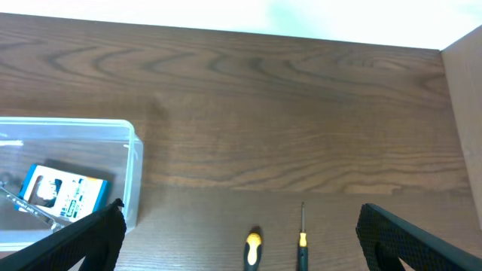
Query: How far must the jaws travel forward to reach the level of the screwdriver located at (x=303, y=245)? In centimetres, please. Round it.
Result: That'd be 24 cm.
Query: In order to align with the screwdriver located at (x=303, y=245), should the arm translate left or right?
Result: The screwdriver located at (x=303, y=245)? right.
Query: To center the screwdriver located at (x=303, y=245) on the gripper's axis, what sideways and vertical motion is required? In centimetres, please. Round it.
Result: It's 11 cm right and 29 cm down in the gripper's frame.
